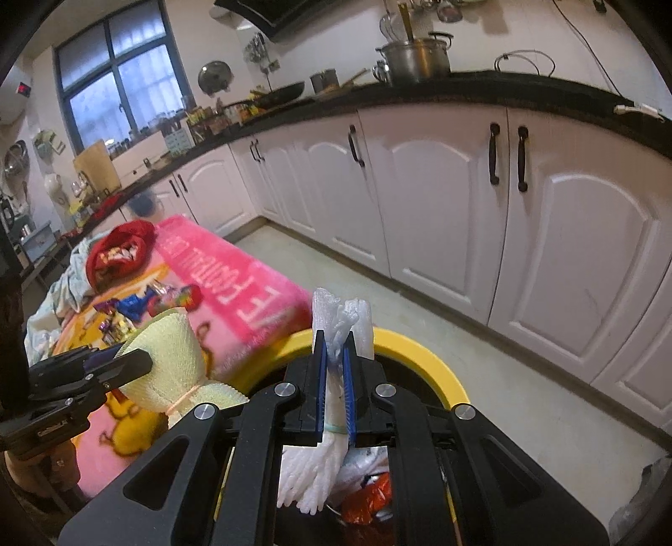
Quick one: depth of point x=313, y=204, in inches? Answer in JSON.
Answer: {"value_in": 42.8}
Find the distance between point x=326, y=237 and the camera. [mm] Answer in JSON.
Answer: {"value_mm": 1175}
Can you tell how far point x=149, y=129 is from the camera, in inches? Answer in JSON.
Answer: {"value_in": 57.3}
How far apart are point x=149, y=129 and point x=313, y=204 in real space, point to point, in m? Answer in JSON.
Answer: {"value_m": 1.727}
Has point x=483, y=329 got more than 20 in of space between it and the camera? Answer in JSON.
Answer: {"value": true}
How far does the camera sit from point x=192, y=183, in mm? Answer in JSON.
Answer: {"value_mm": 1395}
